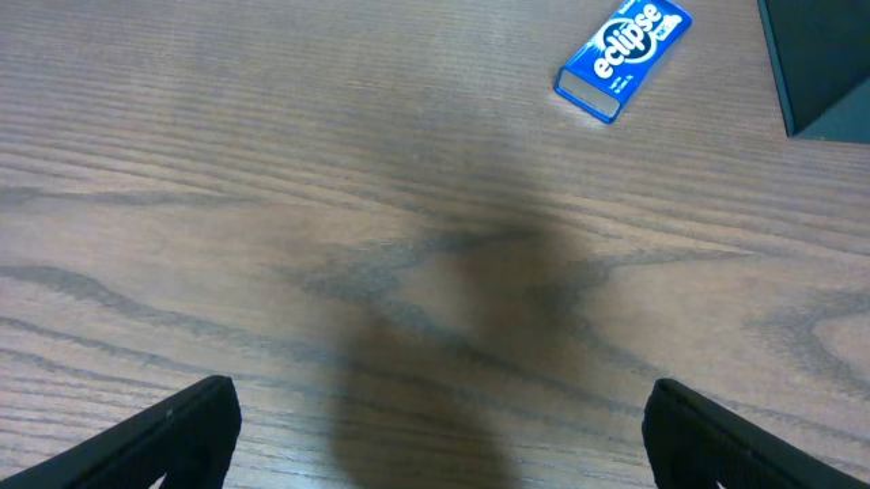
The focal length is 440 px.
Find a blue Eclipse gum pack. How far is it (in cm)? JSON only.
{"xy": [600, 79], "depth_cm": 22.6}
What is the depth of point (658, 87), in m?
0.250
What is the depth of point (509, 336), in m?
0.199
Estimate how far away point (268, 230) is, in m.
0.219
